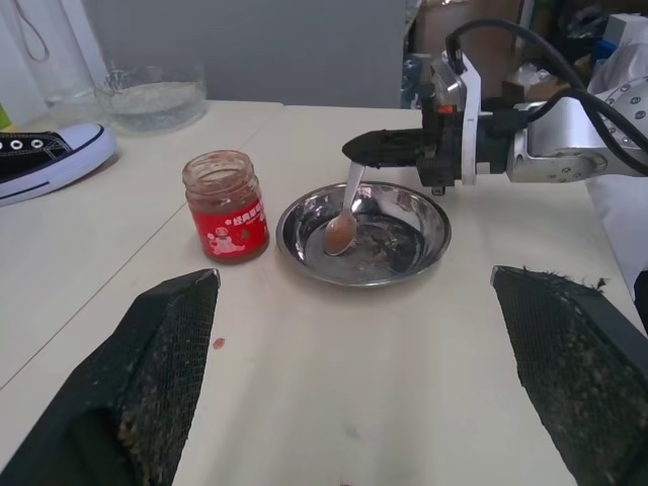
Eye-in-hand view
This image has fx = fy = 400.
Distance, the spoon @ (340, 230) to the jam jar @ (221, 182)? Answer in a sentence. It comes to 105 mm.
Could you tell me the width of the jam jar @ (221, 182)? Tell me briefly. About 53 mm, judging by the image.
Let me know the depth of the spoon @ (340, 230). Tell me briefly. Roughly 335 mm from the viewpoint.
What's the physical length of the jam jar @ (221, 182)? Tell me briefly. close to 90 mm
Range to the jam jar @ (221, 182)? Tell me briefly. Around 290 mm.
